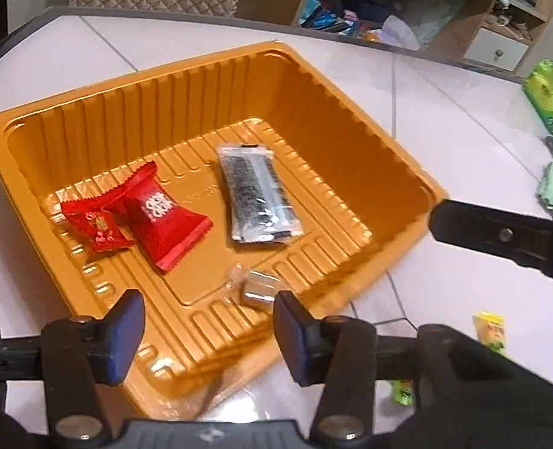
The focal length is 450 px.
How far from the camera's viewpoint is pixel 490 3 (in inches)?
42.37

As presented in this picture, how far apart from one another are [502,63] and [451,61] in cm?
80.9

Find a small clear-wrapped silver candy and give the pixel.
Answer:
[257, 287]

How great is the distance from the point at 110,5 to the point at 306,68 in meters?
0.826

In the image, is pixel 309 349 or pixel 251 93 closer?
pixel 309 349

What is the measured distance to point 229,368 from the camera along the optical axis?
0.653 ft

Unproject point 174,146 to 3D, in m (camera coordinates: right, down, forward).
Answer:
(-0.082, -0.063, 0.353)

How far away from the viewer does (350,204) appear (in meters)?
0.377

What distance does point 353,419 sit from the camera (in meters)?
0.066

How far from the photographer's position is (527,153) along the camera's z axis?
58.6 cm

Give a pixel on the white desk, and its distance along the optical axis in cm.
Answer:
(463, 123), 56.0 cm

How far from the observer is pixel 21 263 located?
0.255m

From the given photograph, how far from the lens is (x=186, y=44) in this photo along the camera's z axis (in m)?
0.451

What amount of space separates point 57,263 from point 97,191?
118 millimetres

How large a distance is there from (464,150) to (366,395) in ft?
1.675

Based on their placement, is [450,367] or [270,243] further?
[270,243]

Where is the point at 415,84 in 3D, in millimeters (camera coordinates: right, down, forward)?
(196, -187, 574)

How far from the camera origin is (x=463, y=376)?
85 millimetres

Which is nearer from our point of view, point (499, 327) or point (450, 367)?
point (450, 367)
